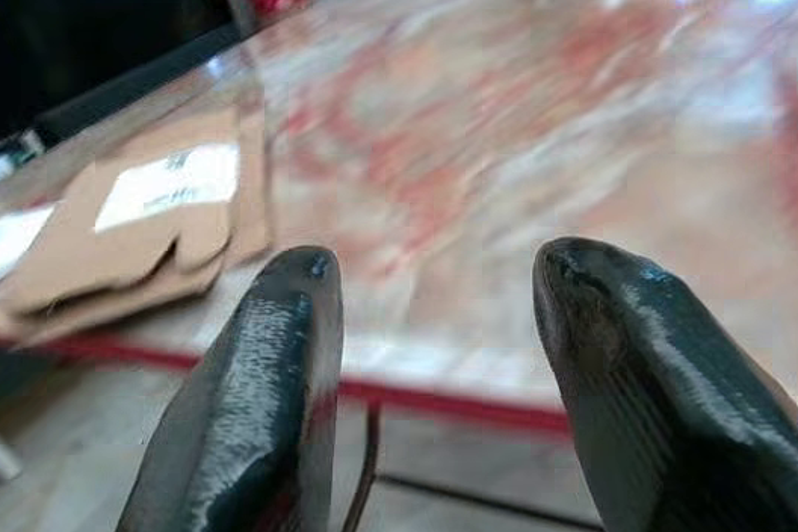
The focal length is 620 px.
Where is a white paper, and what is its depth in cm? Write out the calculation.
Position in the image: (198, 176)
Edge pixels: (107, 198), (238, 168)
Apparent size = √((238 − 107)² + (198 − 168)²) = 134 px
Physical size ≈ 9.4 cm
Distance from the camera = focal length × physical size / apparent size = 620 × 9.4 / 134 = 43.5 cm
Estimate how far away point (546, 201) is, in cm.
28.7
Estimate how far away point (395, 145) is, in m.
0.397
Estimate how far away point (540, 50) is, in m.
0.471
